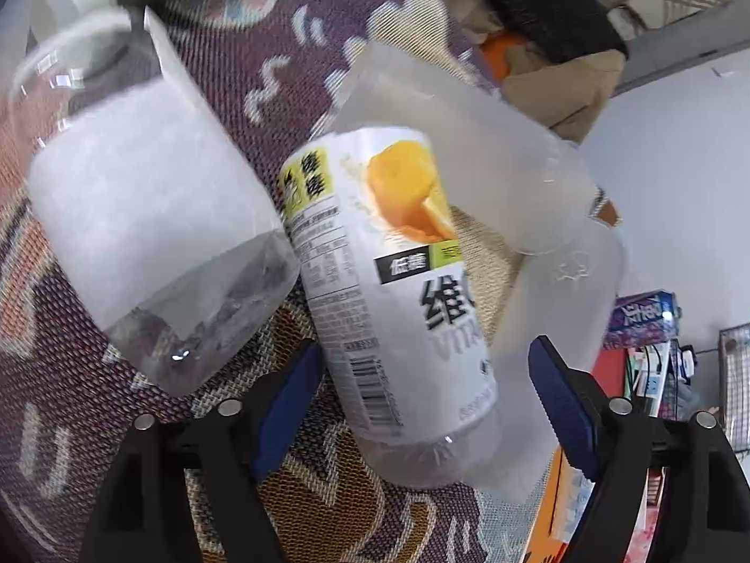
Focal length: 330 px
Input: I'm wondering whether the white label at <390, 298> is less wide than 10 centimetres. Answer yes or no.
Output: Yes
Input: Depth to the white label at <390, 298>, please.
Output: 9.6 centimetres
